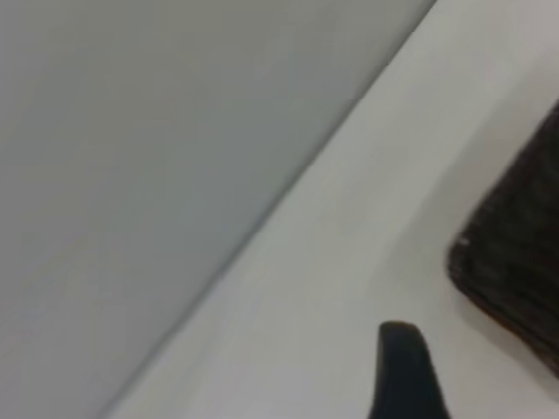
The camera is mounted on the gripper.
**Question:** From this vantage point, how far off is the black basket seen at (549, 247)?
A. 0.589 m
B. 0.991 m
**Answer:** A. 0.589 m

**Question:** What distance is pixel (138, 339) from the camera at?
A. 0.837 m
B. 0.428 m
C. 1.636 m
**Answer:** A. 0.837 m

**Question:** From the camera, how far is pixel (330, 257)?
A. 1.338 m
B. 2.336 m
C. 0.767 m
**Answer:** C. 0.767 m

